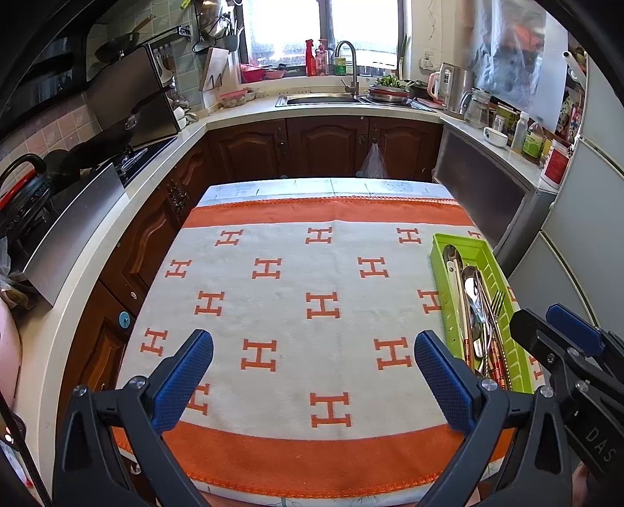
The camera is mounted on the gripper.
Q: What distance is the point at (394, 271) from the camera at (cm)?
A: 37.7 cm
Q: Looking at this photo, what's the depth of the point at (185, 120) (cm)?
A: 81.3 cm
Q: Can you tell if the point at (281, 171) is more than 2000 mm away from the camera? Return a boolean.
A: false
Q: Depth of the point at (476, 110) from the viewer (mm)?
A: 746 mm
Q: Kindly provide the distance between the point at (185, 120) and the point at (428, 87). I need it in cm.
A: 126.2 cm
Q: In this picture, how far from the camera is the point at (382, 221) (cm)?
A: 46.5 cm
